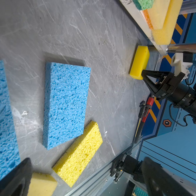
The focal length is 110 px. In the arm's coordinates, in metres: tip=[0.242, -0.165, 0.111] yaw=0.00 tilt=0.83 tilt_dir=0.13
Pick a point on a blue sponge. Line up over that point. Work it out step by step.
Blue sponge: pixel (66, 104)
Going straight down, the gripper lands at: (32, 119)
Offset right in the picture ≈ 0.047 m
Offset up in the picture ≈ 0.011 m
Picture right, in the arm's axes = (cos(yaw), sin(yaw)) = (cos(0.00), sin(0.00)) = (1.000, 0.000)
Picture up, in the arm's axes = (-sin(yaw), cos(yaw)) = (0.000, 1.000)
Move = offset right × picture right + offset up × picture up = 0.047 × (1.000, 0.000) + 0.011 × (0.000, 1.000) = (0.047, 0.011) m
New position = tip + move = (0.242, -0.165) + (0.047, 0.011) = (0.289, -0.154) m
Distance to move = √(0.047² + 0.011²) = 0.048 m
Already lined up (within 0.02 m)? 0.048 ≥ 0.02, so no
